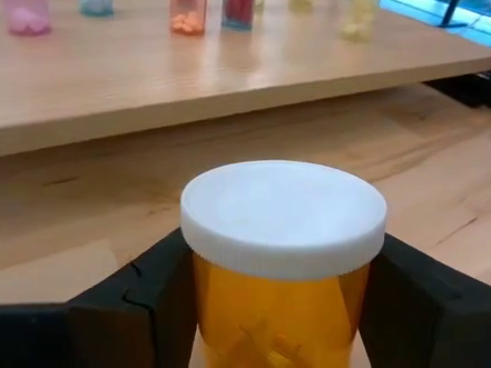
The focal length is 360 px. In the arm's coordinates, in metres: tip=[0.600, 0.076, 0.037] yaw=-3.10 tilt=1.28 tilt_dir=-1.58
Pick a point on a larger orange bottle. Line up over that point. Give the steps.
Larger orange bottle: pixel (283, 218)
Where the gripper would land: (269, 234)
Error right in the image: about -0.005 m, ignoring height (the point only appears right of the landing spot because of the viewpoint)
Error up in the image: about -0.023 m, ignoring height (the point only appears above the landing spot because of the viewpoint)
Image right, in the arm's axes = (cos(yaw), sin(yaw)) = (cos(-3.10), sin(-3.10)) = (-0.999, -0.042)
Image up, in the arm's axes = (-sin(yaw), cos(yaw)) = (0.042, -0.999)
Move = error right * image right + error up * image up = -0.005 * (-0.999, -0.042) + (-0.023) * (0.042, -0.999) = (0.004, 0.023) m
New position = tip + move = (0.600, 0.076) + (0.004, 0.023) = (0.604, 0.099) m
Distance to move = sqrt(0.004^2 + 0.023^2) = 0.023 m
Lined up before the move (within 0.02 m)? 0.023 >= 0.02, so no
